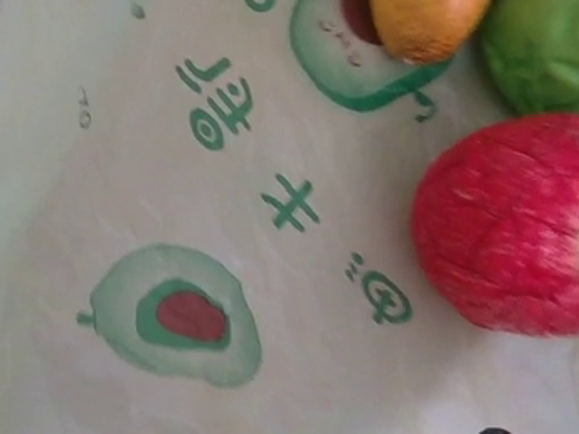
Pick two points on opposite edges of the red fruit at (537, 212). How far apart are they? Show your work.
Physical size ≈ 5.9 cm
Edges: (516, 120), (567, 335)
Size in the image = sqrt((567 - 516)^2 + (335 - 120)^2) = 221 px
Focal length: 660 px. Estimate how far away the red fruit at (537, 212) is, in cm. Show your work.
Depth = focal length * physical size / size in the image = 660 * 5.9 / 221 = 17.6 cm
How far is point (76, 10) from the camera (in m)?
0.193
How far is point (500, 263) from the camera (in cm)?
16.9
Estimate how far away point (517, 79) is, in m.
0.210
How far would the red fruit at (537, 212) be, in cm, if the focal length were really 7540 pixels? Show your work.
Depth = focal length * physical size / size in the image = 7540 * 5.9 / 221 = 201.3 cm
